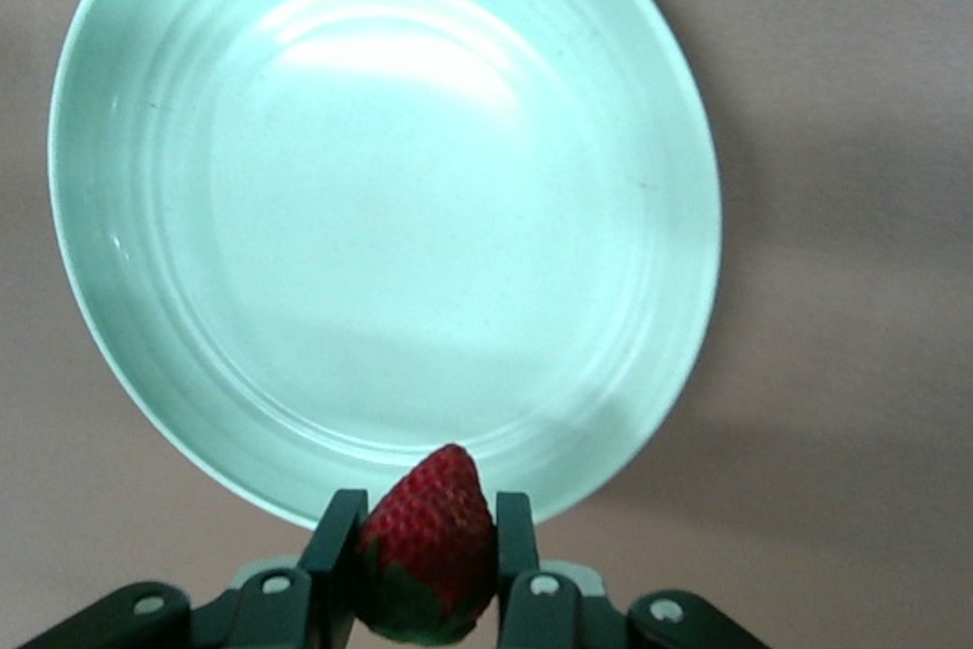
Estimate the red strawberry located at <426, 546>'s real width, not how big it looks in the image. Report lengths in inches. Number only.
1.3

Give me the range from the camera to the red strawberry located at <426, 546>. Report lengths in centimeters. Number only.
13.2

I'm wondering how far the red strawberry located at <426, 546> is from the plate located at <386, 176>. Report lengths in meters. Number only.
0.116

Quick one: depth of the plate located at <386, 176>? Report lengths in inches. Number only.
8.3

